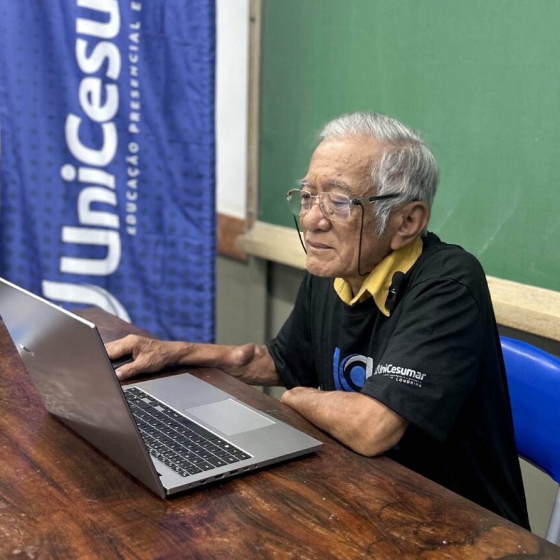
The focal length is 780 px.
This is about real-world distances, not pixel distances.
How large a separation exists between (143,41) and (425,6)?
2.99 feet

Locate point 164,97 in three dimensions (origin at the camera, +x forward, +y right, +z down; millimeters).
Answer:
(2488, -372, -586)

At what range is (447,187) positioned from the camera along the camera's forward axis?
208cm

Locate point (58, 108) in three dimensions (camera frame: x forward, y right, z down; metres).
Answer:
(2.47, -0.70, -0.55)

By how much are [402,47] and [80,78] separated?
1.02 m

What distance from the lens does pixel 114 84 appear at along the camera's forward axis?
8.11 feet

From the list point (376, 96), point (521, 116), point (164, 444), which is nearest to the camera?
point (164, 444)

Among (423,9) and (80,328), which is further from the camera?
(423,9)

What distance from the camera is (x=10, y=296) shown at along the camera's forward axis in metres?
1.05

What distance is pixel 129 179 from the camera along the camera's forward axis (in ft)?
8.34

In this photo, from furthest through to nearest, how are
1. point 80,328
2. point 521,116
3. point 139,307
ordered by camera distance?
point 139,307 > point 521,116 > point 80,328

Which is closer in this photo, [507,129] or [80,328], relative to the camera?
[80,328]

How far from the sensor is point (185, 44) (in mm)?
2428

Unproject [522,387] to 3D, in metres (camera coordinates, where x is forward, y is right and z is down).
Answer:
(1.37, 0.43, 0.19)

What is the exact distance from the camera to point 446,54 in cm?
202

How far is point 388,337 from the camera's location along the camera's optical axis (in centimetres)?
136

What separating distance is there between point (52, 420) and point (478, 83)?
4.42 ft

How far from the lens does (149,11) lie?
2.44m

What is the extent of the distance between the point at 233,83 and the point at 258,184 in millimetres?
365

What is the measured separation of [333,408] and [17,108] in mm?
1732

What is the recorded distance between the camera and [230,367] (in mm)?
1547

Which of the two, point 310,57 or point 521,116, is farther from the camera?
point 310,57

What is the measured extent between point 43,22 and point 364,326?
63.6 inches
